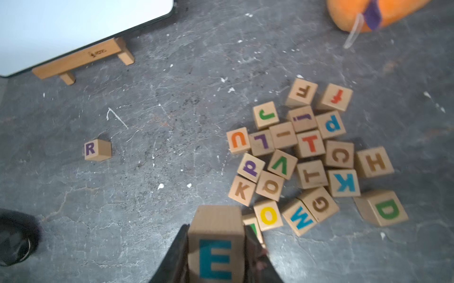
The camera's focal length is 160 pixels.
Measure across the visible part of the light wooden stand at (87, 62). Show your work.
Real size: about 18.7 cm
Edge pixels: (41, 78), (127, 49)
Size in the image = sqrt((127 - 41)^2 + (78 - 49)^2) = 91 px
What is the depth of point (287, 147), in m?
0.22
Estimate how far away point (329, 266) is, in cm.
20.4
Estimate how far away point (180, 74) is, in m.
0.30
